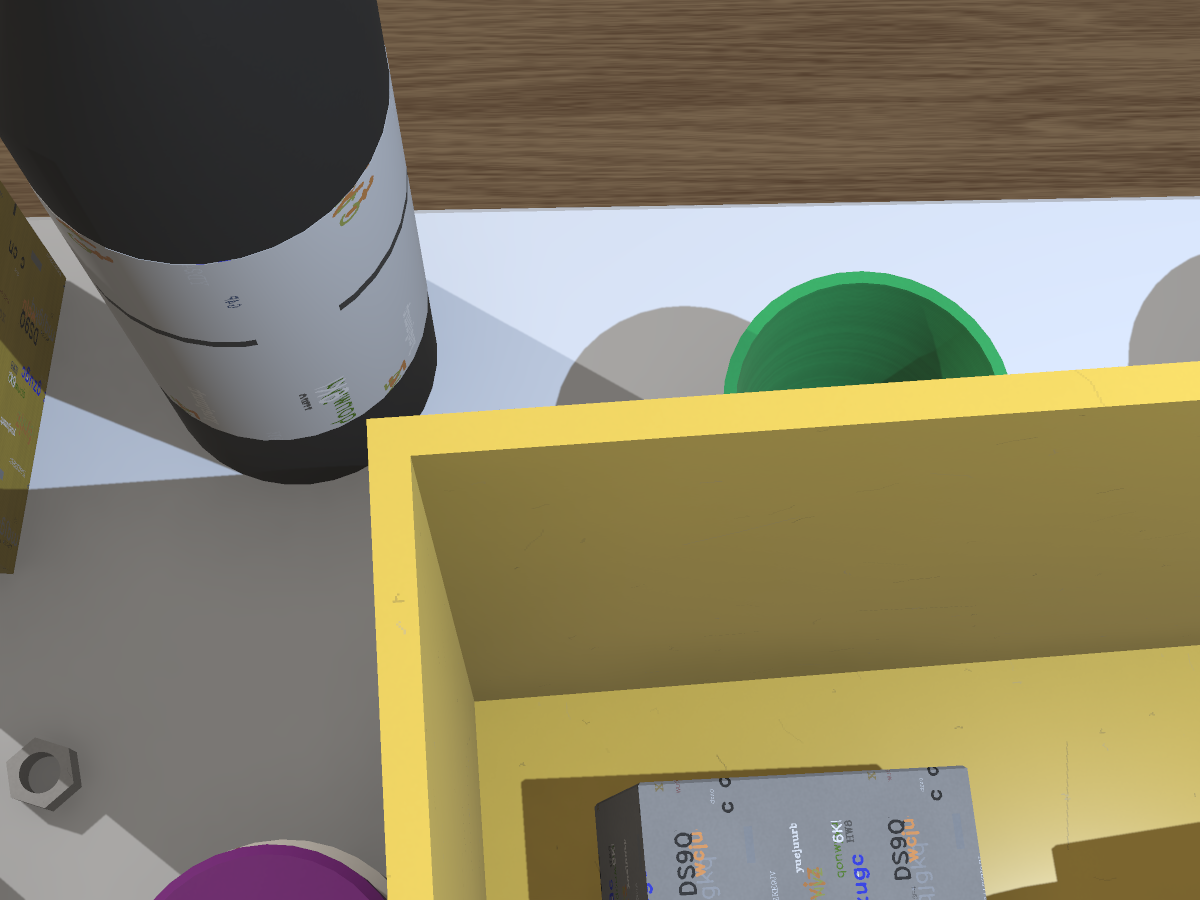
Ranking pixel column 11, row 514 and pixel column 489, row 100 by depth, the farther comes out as pixel column 489, row 100.
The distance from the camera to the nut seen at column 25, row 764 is 44.5 centimeters.
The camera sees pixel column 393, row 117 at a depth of 35.3 centimeters.
